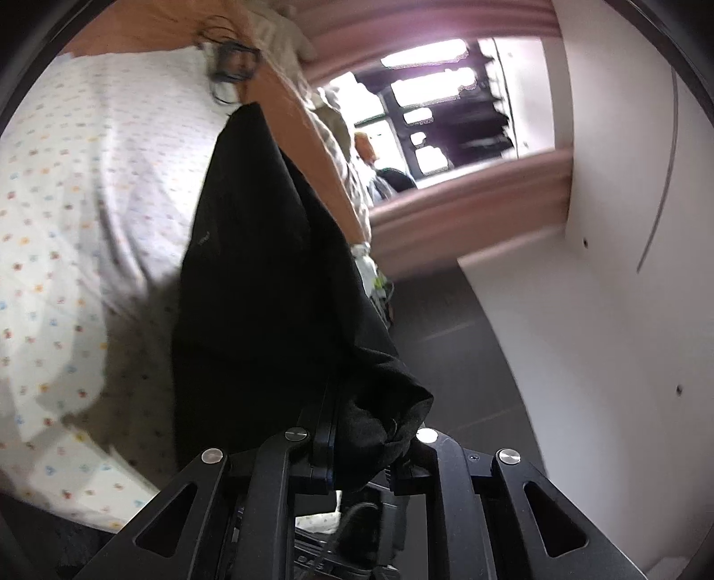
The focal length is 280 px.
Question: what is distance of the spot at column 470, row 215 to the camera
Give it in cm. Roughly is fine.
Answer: 183 centimetres

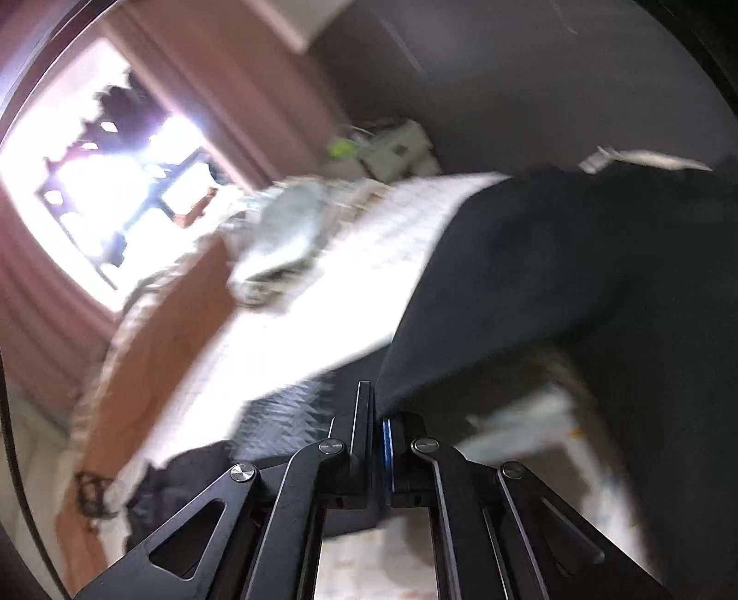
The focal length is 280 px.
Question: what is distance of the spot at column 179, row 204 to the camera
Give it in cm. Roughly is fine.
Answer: 170 centimetres

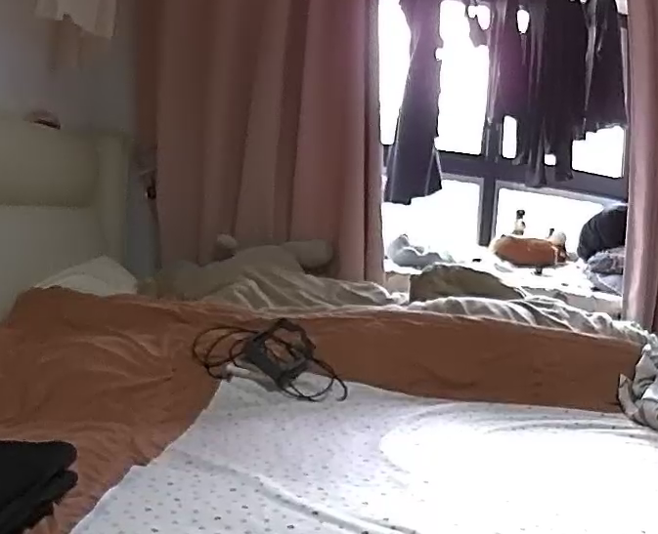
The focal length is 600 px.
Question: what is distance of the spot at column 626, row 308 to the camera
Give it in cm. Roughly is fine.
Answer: 198 centimetres

